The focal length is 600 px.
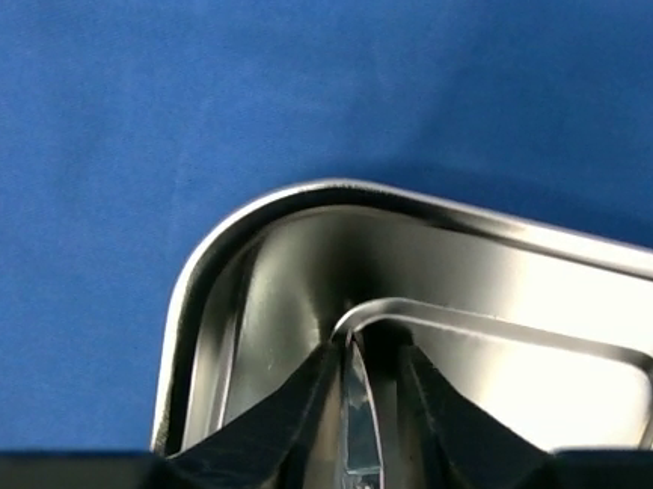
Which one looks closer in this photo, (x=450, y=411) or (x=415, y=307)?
(x=450, y=411)

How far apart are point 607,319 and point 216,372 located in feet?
0.32

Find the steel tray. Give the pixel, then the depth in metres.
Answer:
(493, 237), 0.135 metres

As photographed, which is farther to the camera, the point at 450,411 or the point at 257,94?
the point at 257,94

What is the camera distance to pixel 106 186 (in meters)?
0.14

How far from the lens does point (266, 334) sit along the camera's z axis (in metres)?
0.14

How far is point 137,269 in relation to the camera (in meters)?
0.14

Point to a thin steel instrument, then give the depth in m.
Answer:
[361, 471], 0.149 m

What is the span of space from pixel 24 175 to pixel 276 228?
0.06 m

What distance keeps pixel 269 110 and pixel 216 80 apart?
0.51 inches

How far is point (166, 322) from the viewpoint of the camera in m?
0.14

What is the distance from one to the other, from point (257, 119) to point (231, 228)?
0.081ft

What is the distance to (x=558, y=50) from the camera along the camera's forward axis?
0.13 metres

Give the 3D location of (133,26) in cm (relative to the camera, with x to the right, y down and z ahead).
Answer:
(-4.1, -4.6, 13.0)

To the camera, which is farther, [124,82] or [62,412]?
[62,412]

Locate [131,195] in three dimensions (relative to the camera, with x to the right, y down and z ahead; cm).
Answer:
(-4.4, -1.1, 13.9)

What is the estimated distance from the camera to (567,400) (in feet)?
0.49

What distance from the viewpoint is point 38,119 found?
0.14 metres

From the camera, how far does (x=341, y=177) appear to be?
0.14 m
